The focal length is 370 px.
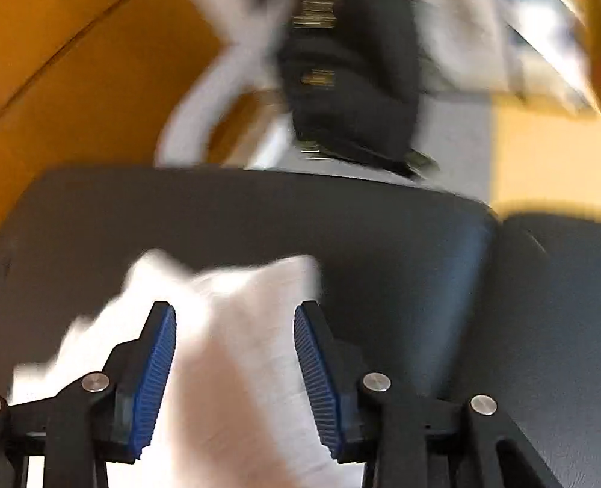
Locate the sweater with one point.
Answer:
(231, 393)

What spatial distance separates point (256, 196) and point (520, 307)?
0.697ft

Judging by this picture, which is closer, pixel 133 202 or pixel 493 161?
pixel 133 202

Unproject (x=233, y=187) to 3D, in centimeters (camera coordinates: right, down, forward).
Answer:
(-5.8, -4.9, 31.5)

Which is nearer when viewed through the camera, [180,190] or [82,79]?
[180,190]

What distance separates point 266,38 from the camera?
1.919 feet

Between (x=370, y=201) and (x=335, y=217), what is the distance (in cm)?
2.6

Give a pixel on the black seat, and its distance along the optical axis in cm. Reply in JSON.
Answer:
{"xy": [358, 225], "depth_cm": 24.2}

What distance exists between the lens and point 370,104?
0.474 metres

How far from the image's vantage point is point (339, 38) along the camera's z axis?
18.66 inches

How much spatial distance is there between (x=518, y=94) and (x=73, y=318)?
65.4 centimetres

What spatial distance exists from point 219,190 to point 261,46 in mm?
395

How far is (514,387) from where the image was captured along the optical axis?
151mm

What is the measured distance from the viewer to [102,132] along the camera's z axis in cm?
87.0

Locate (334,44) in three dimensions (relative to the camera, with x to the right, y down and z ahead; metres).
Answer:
(0.060, -0.289, 0.488)

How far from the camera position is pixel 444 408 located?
0.078 metres

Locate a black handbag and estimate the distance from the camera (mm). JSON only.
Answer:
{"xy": [352, 98], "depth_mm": 493}

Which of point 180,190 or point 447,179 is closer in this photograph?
point 180,190

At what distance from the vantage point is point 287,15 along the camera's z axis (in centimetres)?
54.6

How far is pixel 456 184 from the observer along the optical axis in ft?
1.566
